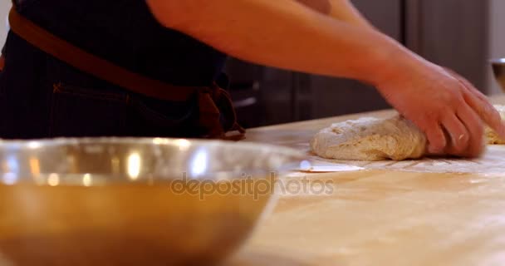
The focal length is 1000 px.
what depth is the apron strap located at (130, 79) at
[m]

1.658m or so.

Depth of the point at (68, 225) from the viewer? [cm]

The depth is 90.3cm.

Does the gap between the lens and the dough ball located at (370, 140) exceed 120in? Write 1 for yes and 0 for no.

0

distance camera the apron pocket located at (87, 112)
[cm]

Looks like 164.5cm.

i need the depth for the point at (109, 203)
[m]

The point at (109, 203) sits about 0.902m away.

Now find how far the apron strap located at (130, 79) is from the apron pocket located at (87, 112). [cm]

It's about 9.0cm.

